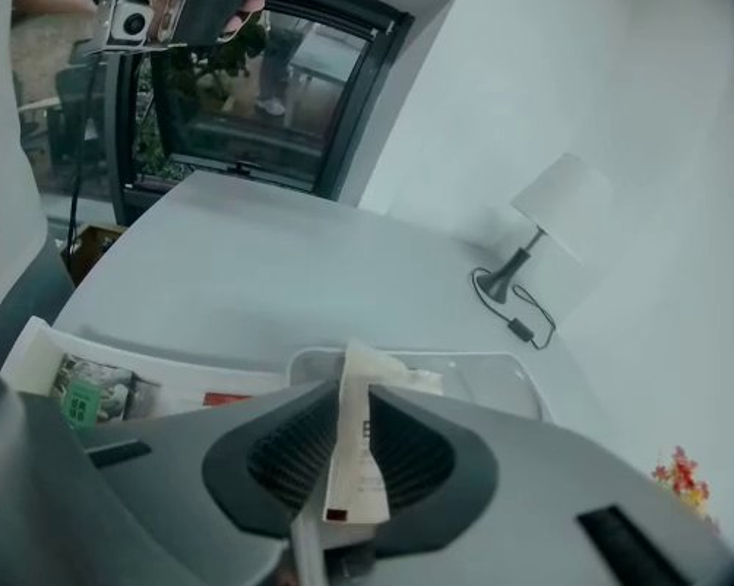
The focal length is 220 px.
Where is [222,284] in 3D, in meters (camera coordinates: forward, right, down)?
(0.240, -0.178, -0.009)

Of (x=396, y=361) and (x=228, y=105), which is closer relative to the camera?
(x=396, y=361)

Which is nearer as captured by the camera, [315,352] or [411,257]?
[315,352]

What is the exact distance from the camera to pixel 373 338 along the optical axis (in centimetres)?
28.3

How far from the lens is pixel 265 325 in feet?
0.757

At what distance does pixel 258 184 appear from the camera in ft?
1.466

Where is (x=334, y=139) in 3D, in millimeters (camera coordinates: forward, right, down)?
(680, -115, -555)

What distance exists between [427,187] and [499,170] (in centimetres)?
25.1

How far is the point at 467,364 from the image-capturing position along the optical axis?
19.2 cm

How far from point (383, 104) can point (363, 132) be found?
0.149m

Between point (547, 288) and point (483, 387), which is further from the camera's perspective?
point (547, 288)

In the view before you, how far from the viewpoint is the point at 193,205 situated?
1.009 ft

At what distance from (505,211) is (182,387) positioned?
92.9 cm

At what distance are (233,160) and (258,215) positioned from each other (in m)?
0.931

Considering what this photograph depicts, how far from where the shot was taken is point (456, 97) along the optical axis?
1.319 ft

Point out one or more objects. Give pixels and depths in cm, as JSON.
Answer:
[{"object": "thin white packet", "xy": [357, 450], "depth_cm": 12.0}]

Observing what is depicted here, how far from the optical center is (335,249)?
0.389 metres

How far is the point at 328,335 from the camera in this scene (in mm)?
258
